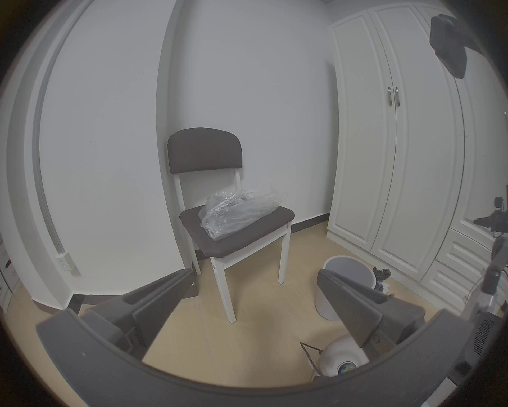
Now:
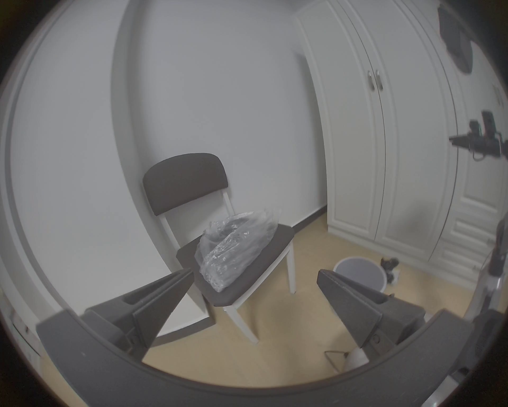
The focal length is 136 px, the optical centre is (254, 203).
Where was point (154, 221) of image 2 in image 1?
[168, 180]
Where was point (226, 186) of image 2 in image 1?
[240, 166]
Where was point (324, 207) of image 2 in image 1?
[327, 213]
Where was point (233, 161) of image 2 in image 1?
[251, 146]
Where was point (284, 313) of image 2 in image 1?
[268, 299]
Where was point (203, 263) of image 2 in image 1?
[205, 215]
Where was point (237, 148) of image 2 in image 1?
[257, 136]
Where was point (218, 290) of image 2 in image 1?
[214, 238]
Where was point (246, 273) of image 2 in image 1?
[242, 233]
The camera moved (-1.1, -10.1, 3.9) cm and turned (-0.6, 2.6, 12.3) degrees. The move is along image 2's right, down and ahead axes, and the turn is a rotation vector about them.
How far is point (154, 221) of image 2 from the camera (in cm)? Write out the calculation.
Same point in image 1: (168, 180)
Lens distortion: too large to triangulate
Depth ≈ 46.4 cm
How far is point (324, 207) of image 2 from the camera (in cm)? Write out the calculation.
Same point in image 1: (327, 213)
Lens distortion: too large to triangulate
Depth ≈ 133.0 cm
